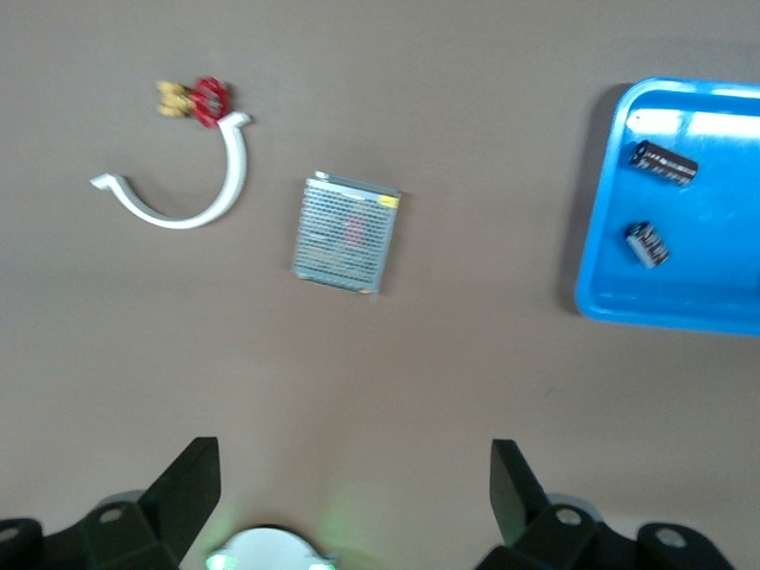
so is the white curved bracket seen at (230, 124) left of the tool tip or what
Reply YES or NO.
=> YES
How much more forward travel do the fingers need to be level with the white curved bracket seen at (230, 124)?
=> 14 in
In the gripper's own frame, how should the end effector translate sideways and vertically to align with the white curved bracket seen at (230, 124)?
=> 6 in left / 8 in up
